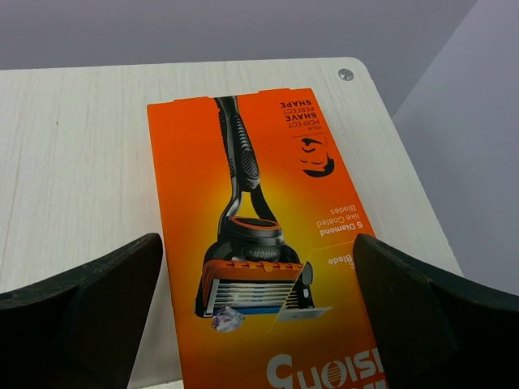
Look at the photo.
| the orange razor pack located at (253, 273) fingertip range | 23 millimeters |
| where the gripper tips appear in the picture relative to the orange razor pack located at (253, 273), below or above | above |
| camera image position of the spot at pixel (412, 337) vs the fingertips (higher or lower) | lower |
